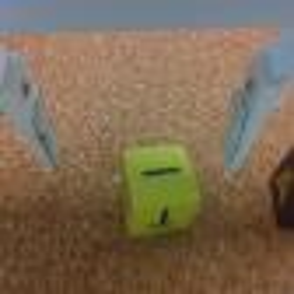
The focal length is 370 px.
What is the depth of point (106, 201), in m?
0.212
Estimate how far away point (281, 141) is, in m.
0.256
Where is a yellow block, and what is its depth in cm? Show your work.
Position in the image: (162, 190)
Opposite edges: (154, 149), (167, 228)
Apparent span = √((167 − 154)² + (228 − 149)²) = 80 px
True span ≈ 4.2 cm
Depth = focal length × true span ÷ apparent span = 370 × 4.2 ÷ 80 = 19.4 cm
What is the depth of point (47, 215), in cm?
20.2
